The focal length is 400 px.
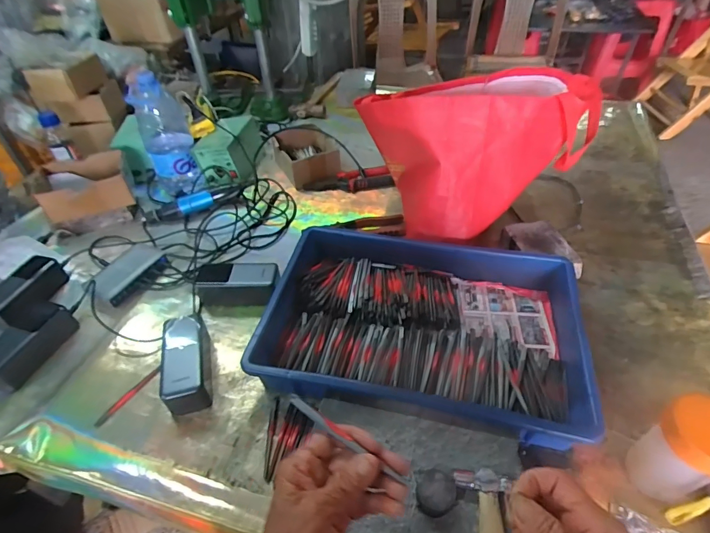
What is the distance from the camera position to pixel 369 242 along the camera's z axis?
0.675 meters

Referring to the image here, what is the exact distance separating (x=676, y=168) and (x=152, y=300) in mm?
2138

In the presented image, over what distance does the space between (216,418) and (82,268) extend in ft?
1.381

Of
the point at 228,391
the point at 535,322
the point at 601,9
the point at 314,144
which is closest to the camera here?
the point at 228,391

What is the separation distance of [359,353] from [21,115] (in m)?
1.262

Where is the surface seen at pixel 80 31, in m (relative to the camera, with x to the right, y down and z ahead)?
(-0.878, -0.752, 1.291)

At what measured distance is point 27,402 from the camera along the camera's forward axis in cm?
54.8

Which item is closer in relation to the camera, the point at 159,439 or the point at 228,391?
the point at 159,439

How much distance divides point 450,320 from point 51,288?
654mm

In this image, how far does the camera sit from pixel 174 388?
0.507 metres

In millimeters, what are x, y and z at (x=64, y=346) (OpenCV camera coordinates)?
(-446, 122, 619)

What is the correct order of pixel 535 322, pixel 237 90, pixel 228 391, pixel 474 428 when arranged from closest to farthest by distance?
pixel 474 428
pixel 228 391
pixel 535 322
pixel 237 90

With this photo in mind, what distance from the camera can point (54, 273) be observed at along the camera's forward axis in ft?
2.239

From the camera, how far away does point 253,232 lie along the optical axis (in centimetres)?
77.3

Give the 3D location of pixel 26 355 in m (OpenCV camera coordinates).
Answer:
(-0.466, 0.126, 0.572)

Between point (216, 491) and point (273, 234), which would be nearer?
point (216, 491)

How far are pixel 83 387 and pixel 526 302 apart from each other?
66.6 cm

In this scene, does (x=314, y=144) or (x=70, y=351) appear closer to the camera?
(x=70, y=351)

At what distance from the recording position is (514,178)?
2.126 feet

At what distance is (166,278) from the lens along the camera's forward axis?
70.2 centimetres

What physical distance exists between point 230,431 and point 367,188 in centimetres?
55.3

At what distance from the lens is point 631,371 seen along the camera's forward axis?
1.854ft

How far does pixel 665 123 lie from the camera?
2.003 metres
